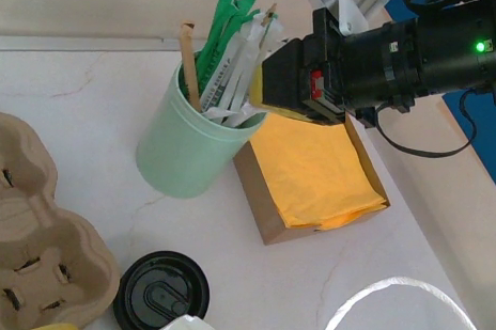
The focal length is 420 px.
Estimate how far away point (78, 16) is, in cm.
55.2
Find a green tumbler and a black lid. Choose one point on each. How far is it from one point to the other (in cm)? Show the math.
Green tumbler: at (185, 148), depth ≈ 44.6 cm
Black lid: at (164, 287), depth ≈ 43.4 cm
Gap in the image plane ≈ 14.6 cm
Depth gap = 44.6 − 43.4 = 1.2 cm
Total distance = √(gap in the image plane² + depth gap²) = √(14.6² + 1.2²) = 14.6 cm
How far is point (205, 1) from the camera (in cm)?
63.3
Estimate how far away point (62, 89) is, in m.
0.510
